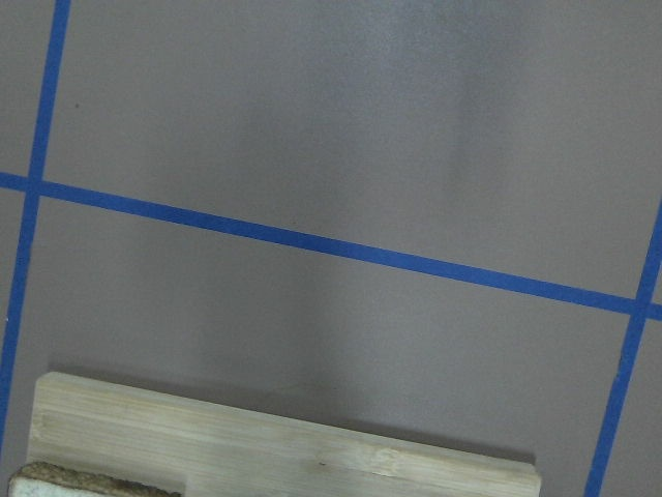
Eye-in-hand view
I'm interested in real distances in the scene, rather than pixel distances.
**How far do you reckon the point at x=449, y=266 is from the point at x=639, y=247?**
119 mm

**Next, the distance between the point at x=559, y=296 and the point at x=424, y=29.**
188 mm

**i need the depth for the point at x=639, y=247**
300 mm

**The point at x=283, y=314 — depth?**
314 mm

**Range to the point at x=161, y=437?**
306 mm

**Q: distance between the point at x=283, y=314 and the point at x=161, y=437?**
110 mm

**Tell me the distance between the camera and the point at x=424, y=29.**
298 mm

